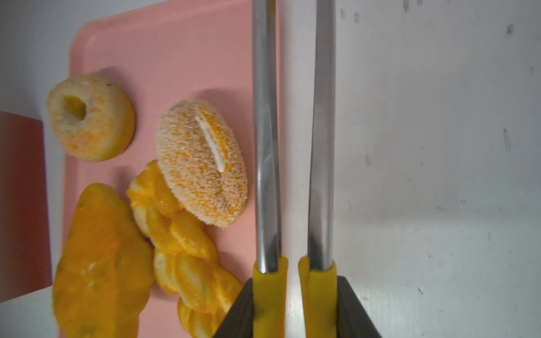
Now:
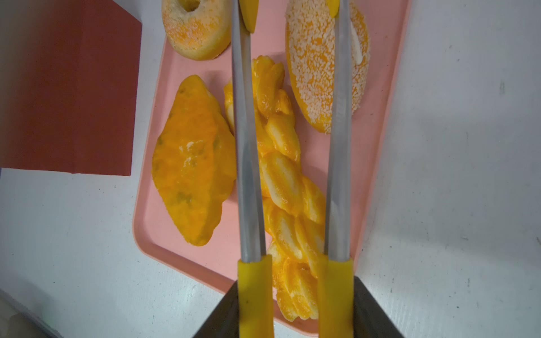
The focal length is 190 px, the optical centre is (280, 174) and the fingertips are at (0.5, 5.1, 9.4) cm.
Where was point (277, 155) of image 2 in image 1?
[184, 258]
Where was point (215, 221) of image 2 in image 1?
out of view
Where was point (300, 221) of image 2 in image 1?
[217, 318]
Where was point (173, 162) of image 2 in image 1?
[75, 290]
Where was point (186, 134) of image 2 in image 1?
[87, 255]
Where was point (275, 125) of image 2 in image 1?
[175, 230]
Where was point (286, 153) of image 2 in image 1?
[192, 253]
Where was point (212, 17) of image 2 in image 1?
[101, 126]
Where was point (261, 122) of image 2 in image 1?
[163, 225]
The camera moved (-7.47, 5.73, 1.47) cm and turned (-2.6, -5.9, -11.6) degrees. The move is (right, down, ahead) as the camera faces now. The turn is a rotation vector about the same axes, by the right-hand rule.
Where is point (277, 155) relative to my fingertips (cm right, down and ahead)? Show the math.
In image 1: (184, 258)
Lens distortion: small
Without the rotation = (184, 258) rotated by (2.6, 5.9, 11.6) degrees = (196, 227)
Parallax in x = 196 − 277 = -81 px
Pixels from centre = 196 − 280 = -84 px
Depth = (focal length × move right − pixels from centre × move ahead) ÷ parallax = (190 × (-7.47) − (-84) × 1.47) ÷ (-81) = (-1419.3 − (-123.48)) ÷ (-81) = -1295.82 ÷ (-81) = 16.0 cm
Right of the camera = (x − centre x) × depth ÷ focal length = (277 − 280) × 16.0 ÷ 190 = -0.3 cm
Down from the camera = (y − centre y) × depth ÷ focal length = (155 − 174) × 16.0 ÷ 190 = -1.6 cm
Offset = (right, down, depth) − fingertips = (-0.3, -1.6, 16.0) − (0.5, 5.1, 9.4) = (-0.8, -6.7, 6.6) cm
Between the fingers? no
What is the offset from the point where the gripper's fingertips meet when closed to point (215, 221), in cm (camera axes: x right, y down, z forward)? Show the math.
In image 1: out of view, so can't triangulate
Depth by eye ≈ 15.4 cm
Right of the camera ≈ -5.3 cm
Down from the camera ≈ 3.6 cm
Offset = (right, down, depth) − fingertips = (-5.3, 3.6, 15.4) − (0.5, 5.1, 9.4) = (-5.8, -1.5, 6.0) cm
Between the fingers? no
